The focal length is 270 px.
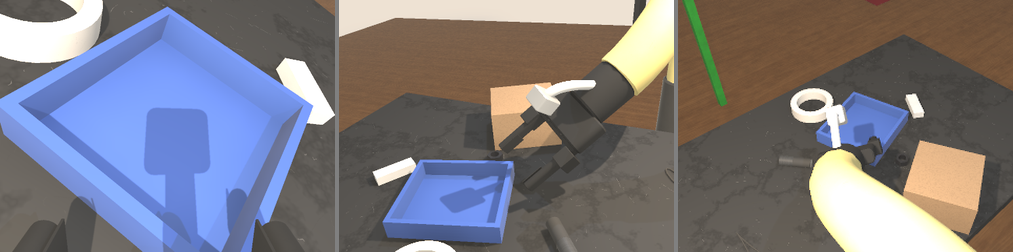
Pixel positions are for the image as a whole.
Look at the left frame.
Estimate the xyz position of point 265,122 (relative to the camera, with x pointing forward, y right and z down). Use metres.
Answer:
(0.239, 0.085, -0.003)

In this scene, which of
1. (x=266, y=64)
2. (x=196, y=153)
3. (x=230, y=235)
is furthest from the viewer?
(x=266, y=64)

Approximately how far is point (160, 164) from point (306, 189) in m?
0.12

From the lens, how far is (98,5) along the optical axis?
0.748 ft

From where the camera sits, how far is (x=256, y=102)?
0.805 ft

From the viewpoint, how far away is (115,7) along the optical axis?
276 mm

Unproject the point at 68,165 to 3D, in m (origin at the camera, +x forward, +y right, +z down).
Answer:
(0.136, -0.049, 0.019)

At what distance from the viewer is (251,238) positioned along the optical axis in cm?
14.2

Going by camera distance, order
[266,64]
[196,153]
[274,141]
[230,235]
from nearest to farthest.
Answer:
[230,235], [196,153], [274,141], [266,64]

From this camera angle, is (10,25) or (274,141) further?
(274,141)

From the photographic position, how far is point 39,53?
0.20 metres

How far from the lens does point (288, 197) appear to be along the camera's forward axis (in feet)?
0.67

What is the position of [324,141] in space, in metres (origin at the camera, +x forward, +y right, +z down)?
(0.253, 0.145, 0.014)

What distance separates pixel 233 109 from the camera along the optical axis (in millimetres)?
236

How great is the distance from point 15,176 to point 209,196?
117mm

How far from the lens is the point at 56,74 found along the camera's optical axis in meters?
0.17

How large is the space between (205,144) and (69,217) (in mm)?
105

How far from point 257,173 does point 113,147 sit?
10.7 cm

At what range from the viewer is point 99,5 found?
0.23m

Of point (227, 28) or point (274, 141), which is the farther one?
point (227, 28)

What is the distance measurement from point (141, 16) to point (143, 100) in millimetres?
116

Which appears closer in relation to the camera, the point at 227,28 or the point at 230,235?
the point at 230,235

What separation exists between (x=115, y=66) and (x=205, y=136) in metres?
0.09
